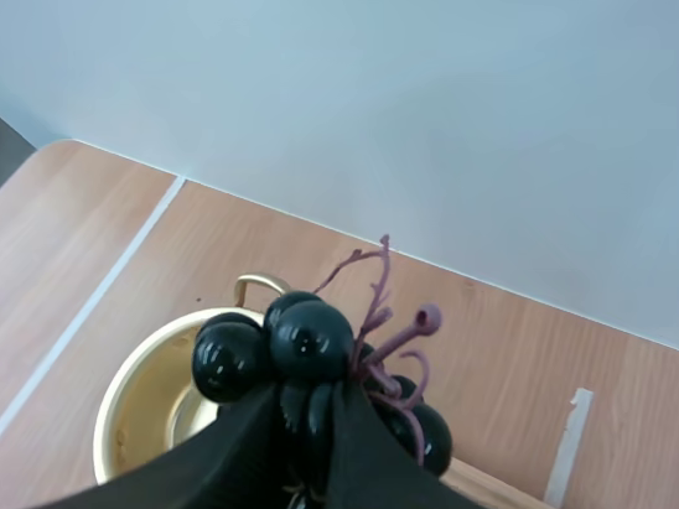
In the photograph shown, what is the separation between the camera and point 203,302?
0.464 m

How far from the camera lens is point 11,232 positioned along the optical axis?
55.7 cm

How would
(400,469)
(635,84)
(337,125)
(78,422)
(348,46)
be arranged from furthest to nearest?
(78,422) > (337,125) > (348,46) > (635,84) > (400,469)

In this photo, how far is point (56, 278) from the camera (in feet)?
1.682

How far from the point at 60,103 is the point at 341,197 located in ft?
1.136

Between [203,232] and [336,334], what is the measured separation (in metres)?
0.415

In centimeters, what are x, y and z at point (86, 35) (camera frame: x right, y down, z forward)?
(-19.4, -16.8, 38.1)

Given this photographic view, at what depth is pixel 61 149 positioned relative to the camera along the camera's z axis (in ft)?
2.009

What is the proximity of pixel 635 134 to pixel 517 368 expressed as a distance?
0.713ft

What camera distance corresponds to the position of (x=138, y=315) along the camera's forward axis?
471 mm

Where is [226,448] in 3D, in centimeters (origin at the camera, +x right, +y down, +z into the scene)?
(-1.9, 3.2, 7.8)

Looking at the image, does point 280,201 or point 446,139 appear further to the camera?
point 280,201

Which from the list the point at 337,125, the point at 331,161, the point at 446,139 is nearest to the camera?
the point at 446,139

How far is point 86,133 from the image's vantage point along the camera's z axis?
57.9cm

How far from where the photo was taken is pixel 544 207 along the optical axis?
0.960ft

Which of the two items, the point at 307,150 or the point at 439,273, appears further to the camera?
the point at 439,273

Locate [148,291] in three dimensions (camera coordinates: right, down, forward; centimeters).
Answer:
(-18.9, 3.7, 48.2)

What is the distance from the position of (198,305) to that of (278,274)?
0.267 ft

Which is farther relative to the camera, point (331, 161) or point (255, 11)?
point (331, 161)

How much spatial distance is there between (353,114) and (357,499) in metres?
0.275

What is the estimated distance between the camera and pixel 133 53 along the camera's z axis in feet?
1.215

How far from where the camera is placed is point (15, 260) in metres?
0.535

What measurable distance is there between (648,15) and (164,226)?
1.518 ft
